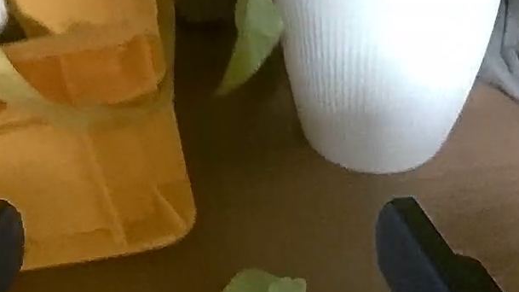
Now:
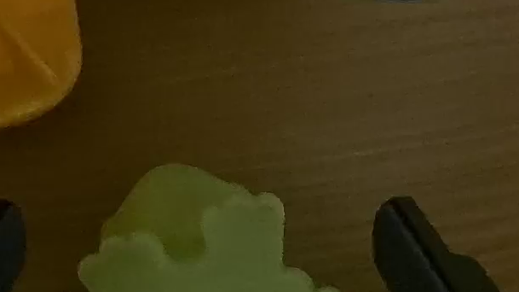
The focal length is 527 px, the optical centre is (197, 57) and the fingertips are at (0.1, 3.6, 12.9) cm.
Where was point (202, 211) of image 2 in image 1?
[269, 287]
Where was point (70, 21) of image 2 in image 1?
[187, 187]
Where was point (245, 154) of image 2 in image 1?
[289, 266]
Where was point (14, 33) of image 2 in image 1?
[160, 195]
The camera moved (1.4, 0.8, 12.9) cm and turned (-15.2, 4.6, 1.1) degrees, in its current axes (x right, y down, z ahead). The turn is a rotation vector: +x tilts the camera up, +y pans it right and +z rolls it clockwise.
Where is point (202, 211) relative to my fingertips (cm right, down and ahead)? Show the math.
Same point in image 1: (269, 287)
Lens distortion: too large to triangulate
Depth by eye ≈ 11.1 cm
Right of the camera = (x - centre x) × depth / focal length = (202 - 197) × 11.1 / 527 = 0.1 cm
Down from the camera = (y - centre y) × depth / focal length = (211 - 57) × 11.1 / 527 = 3.2 cm
From the fingertips = (right, down, depth) - fingertips = (0.1, 3.2, 11.1) - (0.1, 3.6, 12.9) = (0.0, -0.4, -1.8) cm
Between the fingers? yes
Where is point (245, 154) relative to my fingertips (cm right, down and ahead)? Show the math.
Same point in image 1: (289, 266)
Lens distortion: too large to triangulate
Depth by eye ≈ 15.6 cm
Right of the camera = (x - centre x) × depth / focal length = (245 - 197) × 15.6 / 527 = 1.4 cm
Down from the camera = (y - centre y) × depth / focal length = (154 - 57) × 15.6 / 527 = 2.9 cm
From the fingertips = (right, down, depth) - fingertips = (1.4, 2.9, 15.6) - (0.1, 3.6, 12.9) = (1.3, -0.7, 2.7) cm
Between the fingers? no
